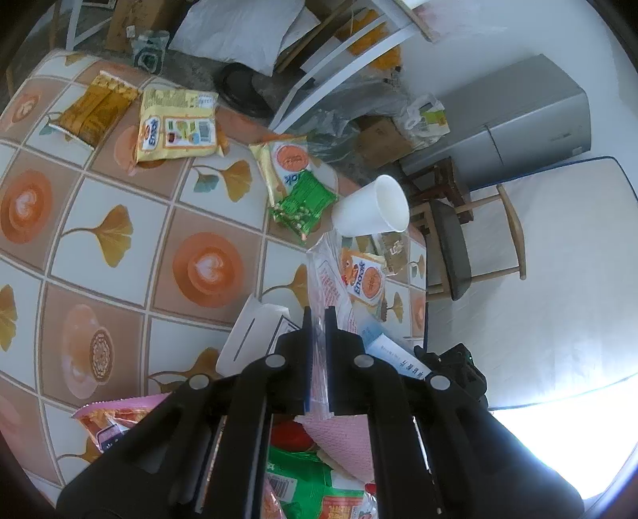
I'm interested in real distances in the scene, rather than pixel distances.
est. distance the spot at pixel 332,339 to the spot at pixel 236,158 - 23 cm
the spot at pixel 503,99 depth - 106 cm
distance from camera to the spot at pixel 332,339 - 9 cm
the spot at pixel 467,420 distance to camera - 5 cm
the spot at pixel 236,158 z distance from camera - 25 cm
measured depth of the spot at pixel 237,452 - 4 cm
